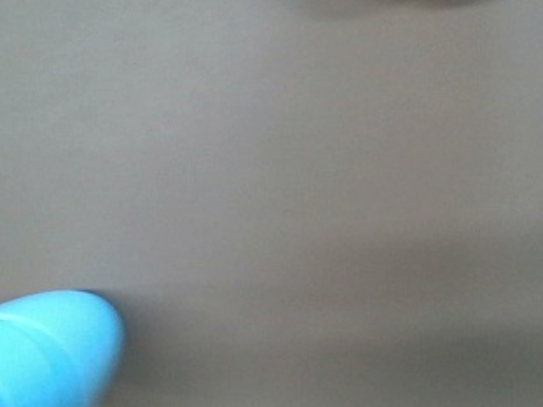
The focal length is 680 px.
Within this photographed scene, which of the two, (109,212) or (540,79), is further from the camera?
(109,212)

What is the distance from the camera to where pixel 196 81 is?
408 mm

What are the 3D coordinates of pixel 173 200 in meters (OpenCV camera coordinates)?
(-0.060, -0.002, 0.416)

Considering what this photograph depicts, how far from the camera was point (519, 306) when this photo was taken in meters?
0.408

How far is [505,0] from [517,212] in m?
0.124

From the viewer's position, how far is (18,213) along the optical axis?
42.4 centimetres

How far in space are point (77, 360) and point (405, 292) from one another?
0.195 m

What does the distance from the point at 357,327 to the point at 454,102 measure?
14.8cm

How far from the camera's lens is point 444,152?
0.402 metres

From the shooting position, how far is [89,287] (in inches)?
16.77

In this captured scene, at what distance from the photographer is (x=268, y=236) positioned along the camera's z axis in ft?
1.360

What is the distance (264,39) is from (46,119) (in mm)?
143

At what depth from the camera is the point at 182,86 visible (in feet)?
1.341

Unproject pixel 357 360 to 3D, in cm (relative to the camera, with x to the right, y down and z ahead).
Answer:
(5.3, 9.7, 41.9)

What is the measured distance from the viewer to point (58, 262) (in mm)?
426

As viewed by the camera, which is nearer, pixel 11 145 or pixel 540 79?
pixel 540 79

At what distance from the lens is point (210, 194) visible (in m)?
0.414

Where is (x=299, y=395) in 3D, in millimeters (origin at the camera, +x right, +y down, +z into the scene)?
(18, 120, 424)

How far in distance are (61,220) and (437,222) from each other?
23.1 cm

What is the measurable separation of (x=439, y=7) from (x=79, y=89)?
0.725 ft
